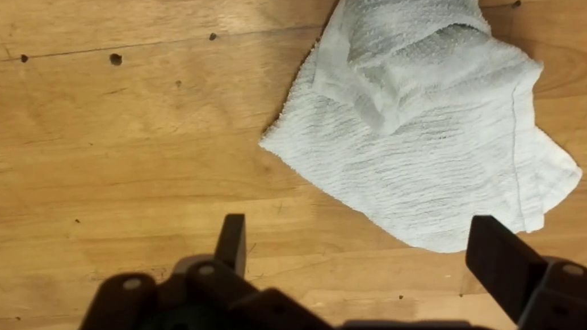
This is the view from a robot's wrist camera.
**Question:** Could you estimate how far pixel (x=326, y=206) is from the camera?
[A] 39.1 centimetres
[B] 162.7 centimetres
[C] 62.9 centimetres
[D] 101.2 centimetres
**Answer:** A

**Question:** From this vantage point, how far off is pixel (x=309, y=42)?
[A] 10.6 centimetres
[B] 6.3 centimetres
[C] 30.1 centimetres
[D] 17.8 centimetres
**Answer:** C

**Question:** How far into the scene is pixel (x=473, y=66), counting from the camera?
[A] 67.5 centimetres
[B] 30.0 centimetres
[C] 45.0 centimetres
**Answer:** B

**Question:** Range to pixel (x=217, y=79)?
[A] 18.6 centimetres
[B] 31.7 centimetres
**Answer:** B

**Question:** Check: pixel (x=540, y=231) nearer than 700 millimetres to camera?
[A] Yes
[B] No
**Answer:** A

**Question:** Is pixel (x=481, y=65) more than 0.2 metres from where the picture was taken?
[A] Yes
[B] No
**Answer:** A

